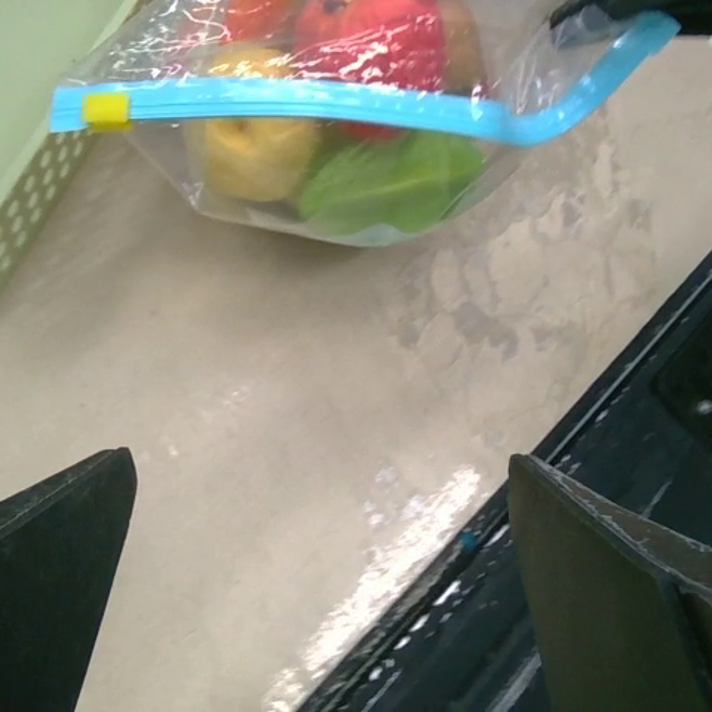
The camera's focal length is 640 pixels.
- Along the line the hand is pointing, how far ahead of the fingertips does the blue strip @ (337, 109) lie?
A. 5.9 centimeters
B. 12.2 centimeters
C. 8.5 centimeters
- B
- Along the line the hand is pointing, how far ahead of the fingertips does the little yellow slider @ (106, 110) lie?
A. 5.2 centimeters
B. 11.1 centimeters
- B
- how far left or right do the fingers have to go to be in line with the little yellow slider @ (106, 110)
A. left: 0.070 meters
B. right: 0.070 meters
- A
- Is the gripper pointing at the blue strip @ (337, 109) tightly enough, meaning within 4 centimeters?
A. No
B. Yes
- B
